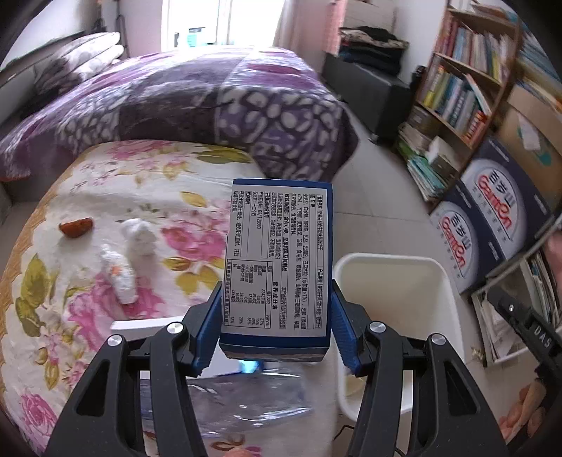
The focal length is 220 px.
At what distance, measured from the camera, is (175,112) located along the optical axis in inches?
15.07

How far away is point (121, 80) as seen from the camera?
50.5cm

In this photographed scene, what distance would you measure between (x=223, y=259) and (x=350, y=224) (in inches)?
20.59

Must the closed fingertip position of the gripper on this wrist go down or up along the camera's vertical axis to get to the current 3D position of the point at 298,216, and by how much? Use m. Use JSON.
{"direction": "up", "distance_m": 0.043}

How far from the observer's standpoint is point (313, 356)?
10.1cm

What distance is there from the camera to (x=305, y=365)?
7.61 inches

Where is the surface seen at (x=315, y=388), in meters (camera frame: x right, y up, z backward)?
(0.040, -0.161, -0.179)

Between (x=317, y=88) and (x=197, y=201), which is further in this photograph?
(x=317, y=88)

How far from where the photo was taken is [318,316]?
0.326 feet

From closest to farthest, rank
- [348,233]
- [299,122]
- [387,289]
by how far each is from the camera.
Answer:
[387,289] < [299,122] < [348,233]

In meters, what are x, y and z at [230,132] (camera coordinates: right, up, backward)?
(-0.097, 0.215, -0.418)

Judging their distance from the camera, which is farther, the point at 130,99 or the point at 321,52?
the point at 321,52

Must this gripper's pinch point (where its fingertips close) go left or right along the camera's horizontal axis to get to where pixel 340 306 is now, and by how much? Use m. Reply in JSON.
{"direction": "right", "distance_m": 0.029}

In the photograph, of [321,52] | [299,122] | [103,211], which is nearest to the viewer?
[103,211]

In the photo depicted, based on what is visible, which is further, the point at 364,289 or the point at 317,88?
the point at 317,88

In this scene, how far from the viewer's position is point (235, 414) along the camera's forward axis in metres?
0.15

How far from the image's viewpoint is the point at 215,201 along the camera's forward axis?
1.005ft

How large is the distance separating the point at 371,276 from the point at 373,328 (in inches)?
10.22

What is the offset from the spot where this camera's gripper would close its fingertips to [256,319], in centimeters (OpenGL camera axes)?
(-0.9, -0.7, 3.2)

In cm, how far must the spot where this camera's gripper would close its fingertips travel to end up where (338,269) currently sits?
15.4

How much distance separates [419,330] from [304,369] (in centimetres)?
26.9

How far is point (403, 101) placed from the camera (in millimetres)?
807

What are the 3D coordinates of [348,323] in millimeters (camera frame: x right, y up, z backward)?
(29, -36, -78)

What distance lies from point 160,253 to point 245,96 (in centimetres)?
35.8

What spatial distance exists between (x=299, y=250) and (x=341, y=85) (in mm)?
1787

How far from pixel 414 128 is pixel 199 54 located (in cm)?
117.4

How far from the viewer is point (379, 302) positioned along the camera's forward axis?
387mm
